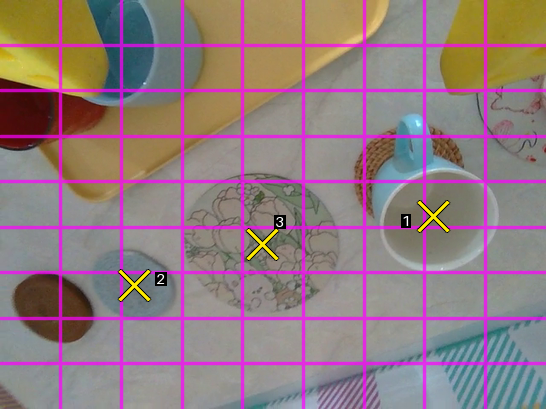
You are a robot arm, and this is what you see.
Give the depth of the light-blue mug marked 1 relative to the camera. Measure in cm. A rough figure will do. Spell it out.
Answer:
Thirty-two centimetres
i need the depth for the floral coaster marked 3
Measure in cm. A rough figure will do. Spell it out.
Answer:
Thirty-nine centimetres
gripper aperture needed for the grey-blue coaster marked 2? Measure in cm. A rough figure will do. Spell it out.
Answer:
Eleven centimetres
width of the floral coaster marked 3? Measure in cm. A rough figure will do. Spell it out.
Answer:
Eighteen centimetres
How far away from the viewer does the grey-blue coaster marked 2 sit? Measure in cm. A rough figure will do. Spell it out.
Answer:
Forty-three centimetres
